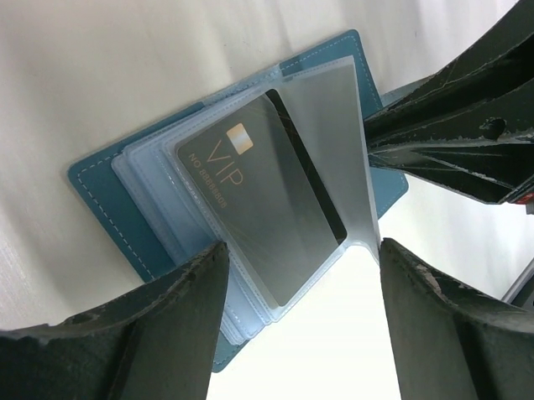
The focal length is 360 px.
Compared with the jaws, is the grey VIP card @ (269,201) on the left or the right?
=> left
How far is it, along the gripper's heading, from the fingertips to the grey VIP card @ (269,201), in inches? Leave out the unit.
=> 0.9
